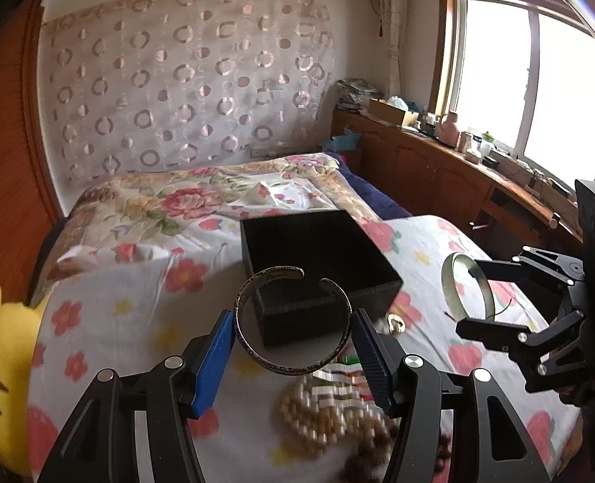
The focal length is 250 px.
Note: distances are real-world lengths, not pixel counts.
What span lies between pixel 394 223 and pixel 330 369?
28.3cm

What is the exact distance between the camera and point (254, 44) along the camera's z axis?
1.399 meters

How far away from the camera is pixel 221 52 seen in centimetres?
134.9

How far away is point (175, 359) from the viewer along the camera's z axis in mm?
71

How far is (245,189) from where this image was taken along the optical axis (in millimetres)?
1036

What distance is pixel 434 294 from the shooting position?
0.271 metres

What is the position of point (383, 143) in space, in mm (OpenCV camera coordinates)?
(624, -713, 1618)

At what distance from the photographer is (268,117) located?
1.827m

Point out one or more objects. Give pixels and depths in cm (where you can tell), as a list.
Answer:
- black box [318,255]: 30.2 cm
- silver cuff bracelet [292,320]
- bed [142,299]: 22.8 cm

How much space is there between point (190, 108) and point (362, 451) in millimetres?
1998

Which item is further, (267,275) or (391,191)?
(391,191)

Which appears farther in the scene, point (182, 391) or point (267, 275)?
point (267, 275)

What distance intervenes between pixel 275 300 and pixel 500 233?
1.539 meters

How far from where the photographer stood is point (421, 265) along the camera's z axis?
0.315m

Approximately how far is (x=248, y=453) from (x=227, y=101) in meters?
1.997

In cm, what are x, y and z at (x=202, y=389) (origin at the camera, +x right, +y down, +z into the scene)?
(-3.2, 4.9, 6.7)

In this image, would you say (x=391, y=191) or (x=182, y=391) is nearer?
(x=182, y=391)

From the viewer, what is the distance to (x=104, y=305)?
0.211m
